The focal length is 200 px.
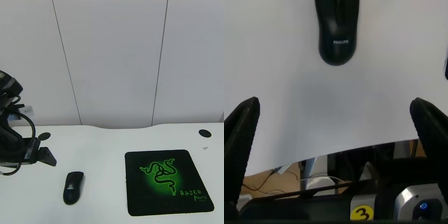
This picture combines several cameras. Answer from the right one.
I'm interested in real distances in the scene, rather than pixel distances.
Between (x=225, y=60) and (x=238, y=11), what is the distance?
7.0 cm

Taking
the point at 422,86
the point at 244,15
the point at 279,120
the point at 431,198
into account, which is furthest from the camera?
the point at 431,198

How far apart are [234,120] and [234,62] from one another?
0.233 metres

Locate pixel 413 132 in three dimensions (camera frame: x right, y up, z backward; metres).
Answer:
(0.146, -0.038, -0.393)

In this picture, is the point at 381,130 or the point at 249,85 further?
the point at 381,130

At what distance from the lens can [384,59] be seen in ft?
1.078

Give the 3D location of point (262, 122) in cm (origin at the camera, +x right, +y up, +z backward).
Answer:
(-12.3, -1.7, -33.0)

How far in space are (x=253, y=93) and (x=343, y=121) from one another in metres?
0.159

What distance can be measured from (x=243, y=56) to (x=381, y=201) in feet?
1.262

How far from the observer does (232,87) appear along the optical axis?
0.982 ft

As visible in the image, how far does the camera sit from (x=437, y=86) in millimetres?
366

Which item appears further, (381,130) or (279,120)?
(381,130)

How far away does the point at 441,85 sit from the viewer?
367 mm

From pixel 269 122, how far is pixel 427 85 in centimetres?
27.9

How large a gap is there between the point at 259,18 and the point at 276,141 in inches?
7.73

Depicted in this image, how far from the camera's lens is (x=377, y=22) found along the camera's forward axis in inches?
12.00

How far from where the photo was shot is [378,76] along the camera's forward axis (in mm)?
337

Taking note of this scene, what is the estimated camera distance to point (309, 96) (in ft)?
1.076

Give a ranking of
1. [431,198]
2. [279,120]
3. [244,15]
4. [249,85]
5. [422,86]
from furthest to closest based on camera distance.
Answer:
[431,198]
[422,86]
[279,120]
[249,85]
[244,15]

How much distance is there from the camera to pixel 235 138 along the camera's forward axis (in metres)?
0.084

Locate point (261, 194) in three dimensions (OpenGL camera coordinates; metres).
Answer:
(-0.461, -0.512, -1.209)

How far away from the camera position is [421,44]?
331 mm
